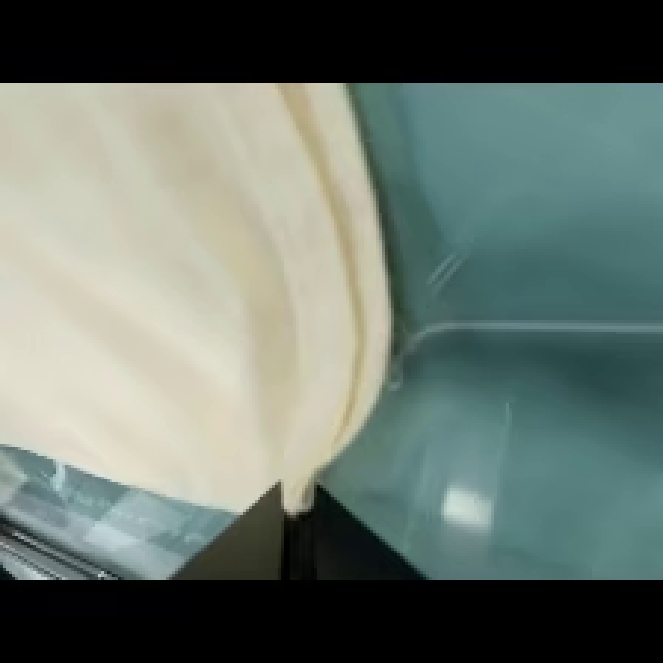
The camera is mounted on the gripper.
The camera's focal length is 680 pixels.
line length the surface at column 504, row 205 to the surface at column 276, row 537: 8.5 cm
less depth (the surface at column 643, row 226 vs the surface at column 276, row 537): The surface at column 643, row 226
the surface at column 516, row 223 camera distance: 12.7 cm
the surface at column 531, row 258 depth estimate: 13.1 cm
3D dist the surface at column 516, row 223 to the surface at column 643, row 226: 2.2 cm
